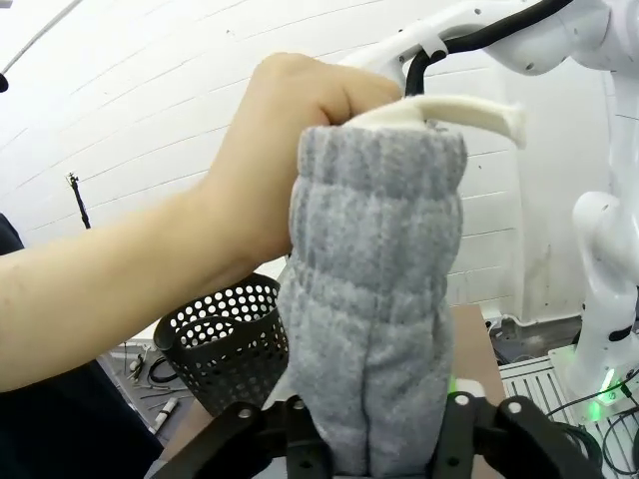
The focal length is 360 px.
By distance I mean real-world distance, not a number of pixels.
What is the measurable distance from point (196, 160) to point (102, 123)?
27.60 inches

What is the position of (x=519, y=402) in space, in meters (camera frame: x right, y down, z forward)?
(0.061, 0.048, 0.090)

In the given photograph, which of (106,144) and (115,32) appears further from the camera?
(106,144)

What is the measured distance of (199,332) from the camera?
0.685 metres

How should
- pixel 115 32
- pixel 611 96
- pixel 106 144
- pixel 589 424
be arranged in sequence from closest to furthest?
pixel 589 424 < pixel 611 96 < pixel 115 32 < pixel 106 144

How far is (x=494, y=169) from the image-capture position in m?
1.510

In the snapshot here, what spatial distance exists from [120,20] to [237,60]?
805mm

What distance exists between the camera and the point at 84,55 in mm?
1625

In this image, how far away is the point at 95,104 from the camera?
5.713ft

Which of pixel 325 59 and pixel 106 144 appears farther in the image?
pixel 106 144

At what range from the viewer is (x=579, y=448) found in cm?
43.9

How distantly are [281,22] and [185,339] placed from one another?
4.799 ft

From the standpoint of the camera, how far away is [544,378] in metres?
0.640

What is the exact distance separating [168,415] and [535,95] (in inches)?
99.80

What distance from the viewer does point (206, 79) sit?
1.609 metres

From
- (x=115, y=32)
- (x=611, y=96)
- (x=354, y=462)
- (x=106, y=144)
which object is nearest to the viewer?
(x=354, y=462)

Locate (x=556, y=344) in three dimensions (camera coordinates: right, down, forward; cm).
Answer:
(125.6, 52.9, 155.5)

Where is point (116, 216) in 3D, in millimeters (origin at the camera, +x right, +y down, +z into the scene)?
(-1251, -175, 1997)

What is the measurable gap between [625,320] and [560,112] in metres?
1.310

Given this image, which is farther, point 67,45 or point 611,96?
point 67,45

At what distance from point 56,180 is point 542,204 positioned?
2.947 meters

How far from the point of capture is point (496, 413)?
9.2 cm

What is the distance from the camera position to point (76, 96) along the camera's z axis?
5.695 feet
